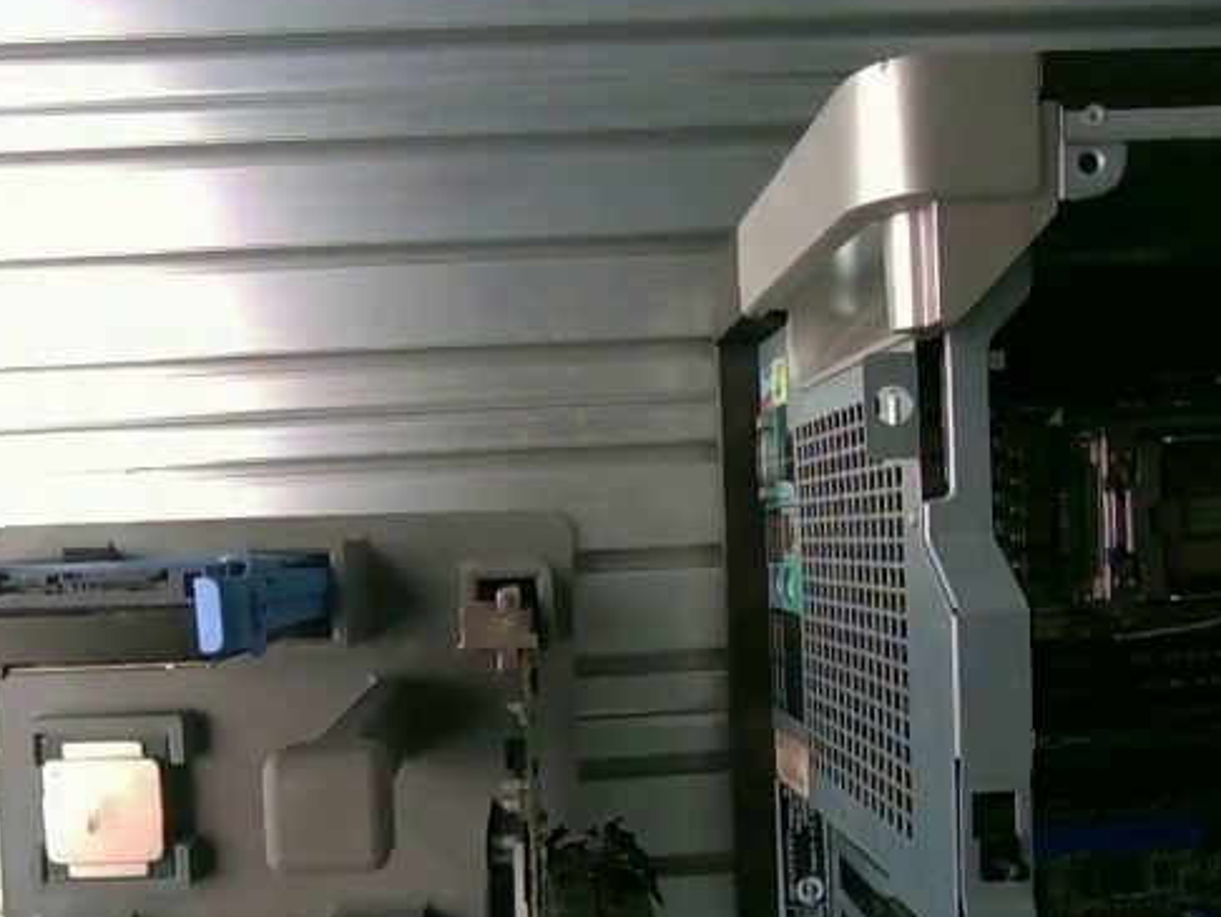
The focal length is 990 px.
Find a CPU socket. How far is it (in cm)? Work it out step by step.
Pixel: (1204, 518)
Opposite edges: (1203, 416), (1206, 610)
Size in the image = sqrt((1206 - 1203)**2 + (610 - 416)**2) = 194 px
Actual size ~ 7.2 cm
Distance from the camera = focal length * actual size / size in the image = 990 * 7.2 / 194 = 36.7 cm
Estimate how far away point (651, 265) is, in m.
0.37
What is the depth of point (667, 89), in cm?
37.1
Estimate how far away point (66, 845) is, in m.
0.35
